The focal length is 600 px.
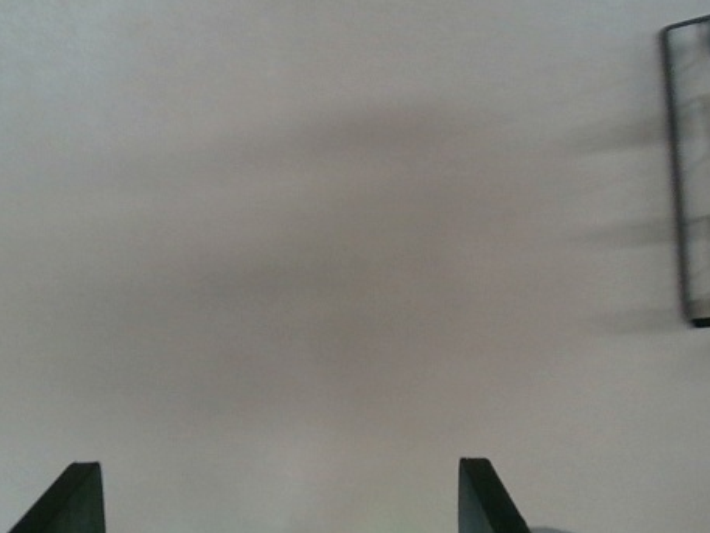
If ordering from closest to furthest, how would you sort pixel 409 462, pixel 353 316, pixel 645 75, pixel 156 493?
pixel 645 75, pixel 353 316, pixel 409 462, pixel 156 493

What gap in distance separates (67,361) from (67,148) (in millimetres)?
239

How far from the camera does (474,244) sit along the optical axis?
0.49m

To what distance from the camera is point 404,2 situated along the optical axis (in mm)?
428

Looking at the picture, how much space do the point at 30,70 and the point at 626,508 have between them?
0.66 meters

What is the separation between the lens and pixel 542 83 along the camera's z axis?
0.43 m

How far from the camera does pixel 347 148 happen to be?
0.48 m

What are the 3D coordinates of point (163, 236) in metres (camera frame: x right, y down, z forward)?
(-0.177, -0.027, 0.547)

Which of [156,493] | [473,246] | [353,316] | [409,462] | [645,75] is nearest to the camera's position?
[645,75]

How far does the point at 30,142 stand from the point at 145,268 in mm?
156

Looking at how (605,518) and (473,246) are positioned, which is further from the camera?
(605,518)

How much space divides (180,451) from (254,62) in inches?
16.64

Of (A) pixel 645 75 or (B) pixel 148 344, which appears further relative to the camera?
(B) pixel 148 344

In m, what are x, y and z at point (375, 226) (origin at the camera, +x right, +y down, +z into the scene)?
(0.016, -0.034, 0.502)

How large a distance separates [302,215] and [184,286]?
0.14m

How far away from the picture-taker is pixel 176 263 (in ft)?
1.82

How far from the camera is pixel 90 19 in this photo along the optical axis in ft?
1.56

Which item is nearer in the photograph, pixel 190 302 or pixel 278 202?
pixel 278 202

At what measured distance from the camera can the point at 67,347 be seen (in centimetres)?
62.7

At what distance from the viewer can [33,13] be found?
482 mm

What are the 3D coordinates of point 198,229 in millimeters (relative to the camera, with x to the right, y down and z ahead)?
(-142, -34, 537)

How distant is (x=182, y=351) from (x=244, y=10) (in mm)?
330

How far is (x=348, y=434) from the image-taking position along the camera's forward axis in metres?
0.60
